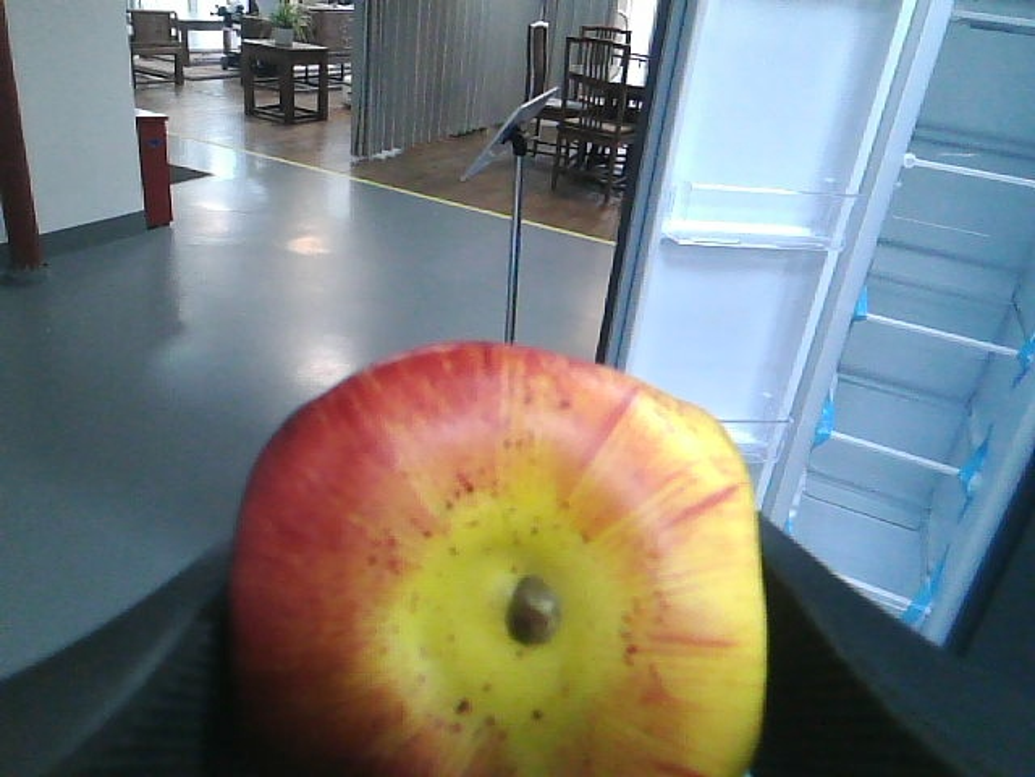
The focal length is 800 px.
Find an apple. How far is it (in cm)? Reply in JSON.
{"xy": [497, 573], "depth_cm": 9.1}
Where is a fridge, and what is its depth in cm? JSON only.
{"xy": [825, 284], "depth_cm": 128.6}
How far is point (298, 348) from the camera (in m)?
3.097
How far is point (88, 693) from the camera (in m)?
0.073
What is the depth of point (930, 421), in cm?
185.9
